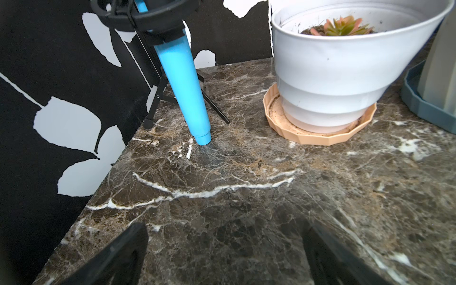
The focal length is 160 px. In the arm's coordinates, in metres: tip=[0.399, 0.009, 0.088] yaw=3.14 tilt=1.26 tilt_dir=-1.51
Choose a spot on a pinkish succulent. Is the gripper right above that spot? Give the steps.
Pinkish succulent: at (343, 26)
Spot straight below the gripper: (241, 256)
Offset right in the image ≈ 0.133 m
Offset up in the image ≈ 0.156 m
Image right, in the arm's axes = (cos(yaw), sin(yaw)) = (cos(3.14), sin(3.14)) = (-1.000, 0.002)
Image up, in the arm's axes = (-sin(yaw), cos(yaw)) = (-0.002, -1.000)
Move = offset right × image right + offset up × image up = 0.133 × (-1.000, 0.002) + 0.156 × (-0.002, -1.000) = (-0.133, -0.156) m
New position = tip + move = (0.399, 0.009) + (-0.133, -0.156) = (0.266, -0.147) m
Distance to move = √((-0.133)² + (-0.156)²) = 0.205 m
Lined up (within 0.02 m)? 0.205 ≥ 0.02, so no
